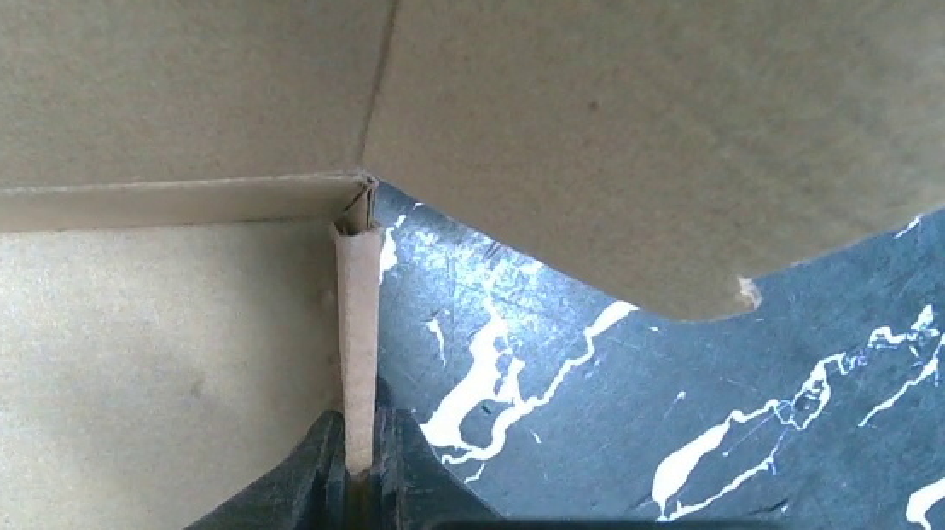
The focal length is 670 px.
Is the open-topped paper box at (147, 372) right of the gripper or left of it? Left, that's it.
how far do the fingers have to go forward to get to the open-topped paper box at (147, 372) The open-topped paper box at (147, 372): 1 centimeter.
